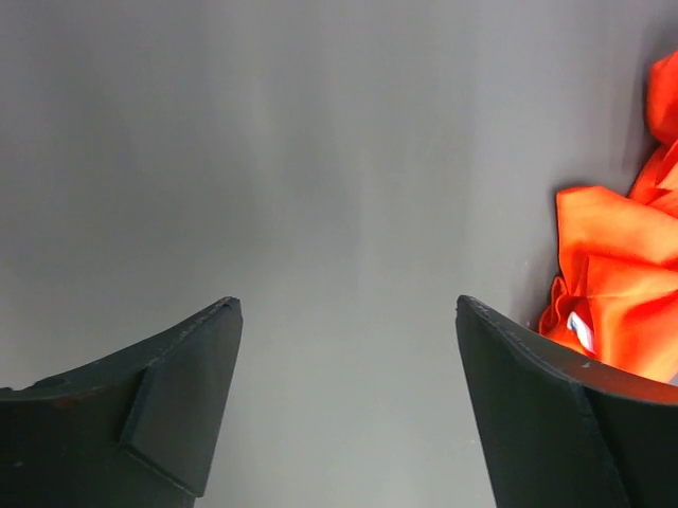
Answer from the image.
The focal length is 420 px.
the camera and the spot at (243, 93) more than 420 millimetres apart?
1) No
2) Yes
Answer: 1
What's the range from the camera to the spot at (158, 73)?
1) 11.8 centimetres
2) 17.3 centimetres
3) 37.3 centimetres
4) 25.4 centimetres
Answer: 2
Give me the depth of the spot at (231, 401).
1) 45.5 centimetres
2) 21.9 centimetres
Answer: 2
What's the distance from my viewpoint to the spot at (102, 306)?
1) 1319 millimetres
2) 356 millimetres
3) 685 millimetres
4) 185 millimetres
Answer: 4
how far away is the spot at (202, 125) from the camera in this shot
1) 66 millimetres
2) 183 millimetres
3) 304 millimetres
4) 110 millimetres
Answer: 2
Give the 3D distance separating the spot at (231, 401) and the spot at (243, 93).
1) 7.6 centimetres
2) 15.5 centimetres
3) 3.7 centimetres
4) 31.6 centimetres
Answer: 2
